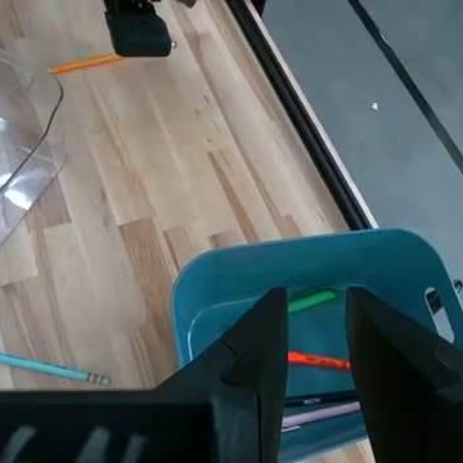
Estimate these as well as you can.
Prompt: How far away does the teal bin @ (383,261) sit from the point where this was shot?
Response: Its depth is about 47.4 cm.

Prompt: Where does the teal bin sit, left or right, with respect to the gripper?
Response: My answer: right.

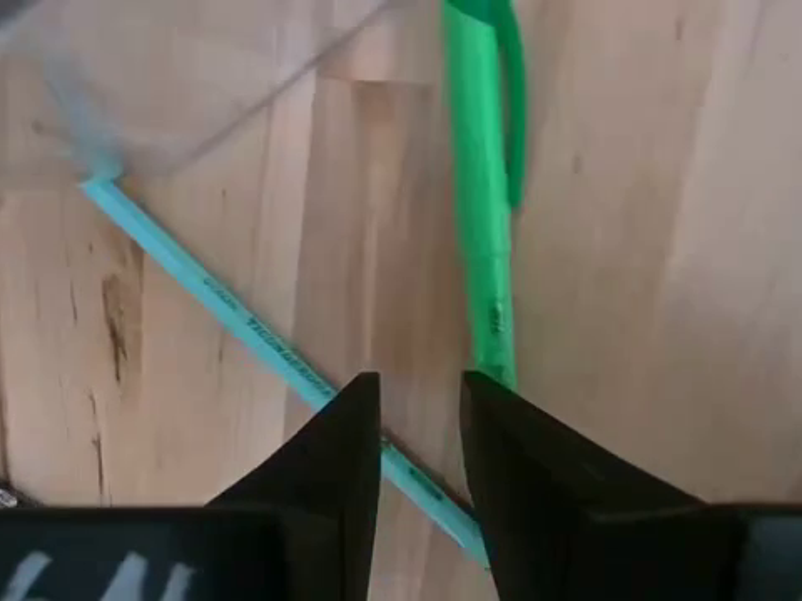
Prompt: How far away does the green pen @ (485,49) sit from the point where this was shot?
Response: Its depth is about 12.0 cm.

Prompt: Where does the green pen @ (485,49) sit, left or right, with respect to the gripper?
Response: My answer: right.

